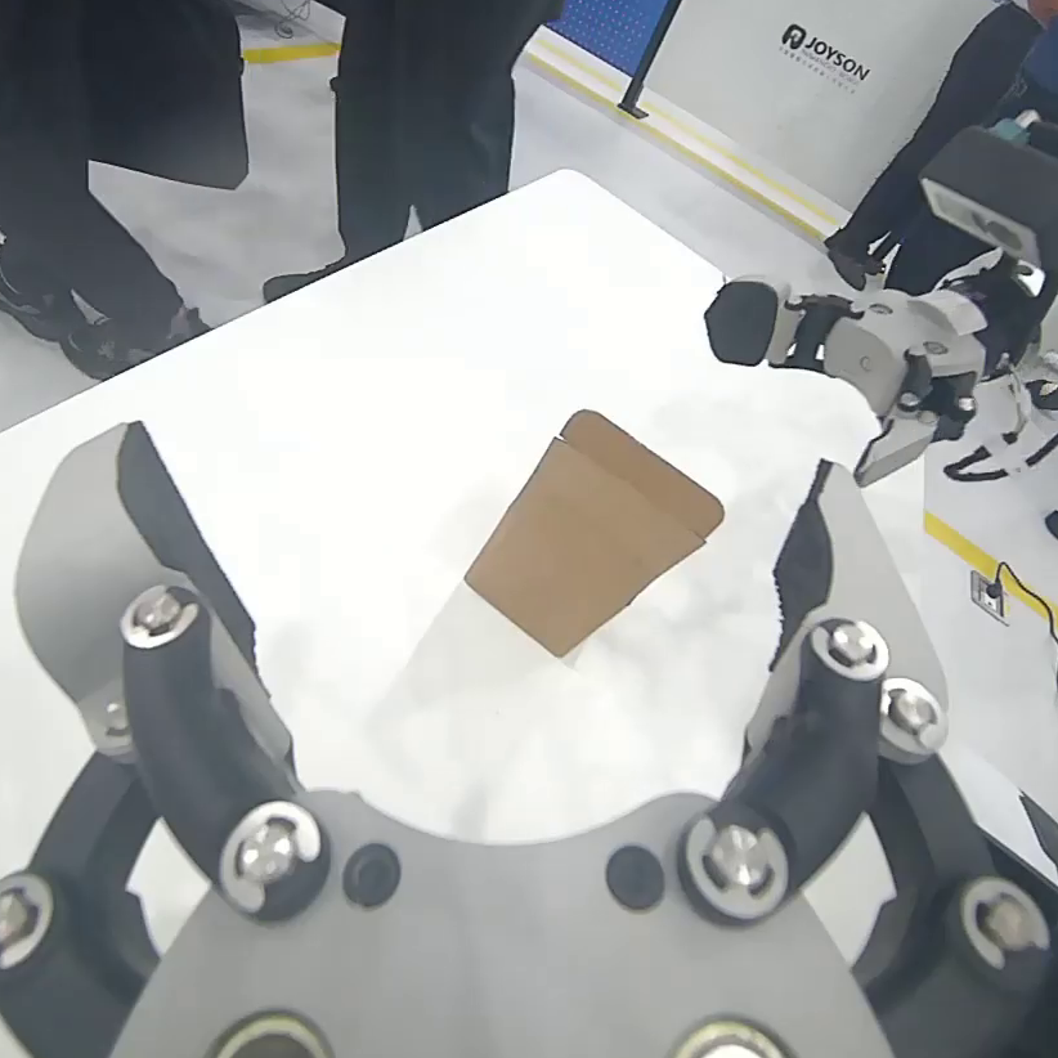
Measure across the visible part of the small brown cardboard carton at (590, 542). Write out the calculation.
True span ≈ 7.8 cm
Opposite edges: (523, 491), (648, 586)
Span in the image = √((648 − 523)² + (586 − 491)²) = 157 px
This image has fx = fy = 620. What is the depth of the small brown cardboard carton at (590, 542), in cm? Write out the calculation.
Depth = focal length × true span / span in the image = 620 × 7.8 / 157 = 30.8 cm
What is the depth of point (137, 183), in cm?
146.5
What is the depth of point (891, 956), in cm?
6.3
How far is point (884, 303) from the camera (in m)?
0.34
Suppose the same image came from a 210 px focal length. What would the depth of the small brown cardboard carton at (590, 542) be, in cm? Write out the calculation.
Depth = focal length × true span / span in the image = 210 × 7.8 / 157 = 10.4 cm
